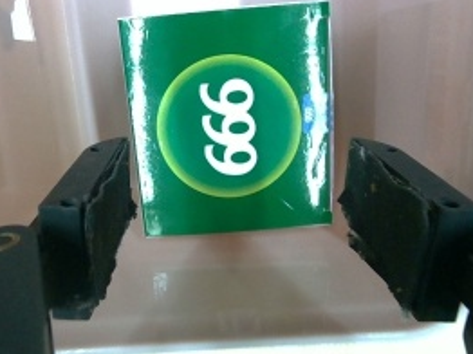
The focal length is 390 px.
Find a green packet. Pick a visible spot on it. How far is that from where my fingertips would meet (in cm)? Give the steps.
Where the fingertips would meet: pixel (234, 163), depth ≈ 11.2 cm
Green packet: pixel (228, 80), depth ≈ 14.2 cm
Forward = object depth − fingertip depth = 14.2 − 11.2 = 3.0 cm
Right of the fingertips ≈ 0.0 cm
Down from the fingertips ≈ -2.8 cm
Straight-line distance = √(forward² + right² + down²) = √(3.0² + 0.0² + (-2.8)²) = 4.1 cm
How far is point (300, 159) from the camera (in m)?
0.149
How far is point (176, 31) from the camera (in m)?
0.139
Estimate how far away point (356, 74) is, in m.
0.212
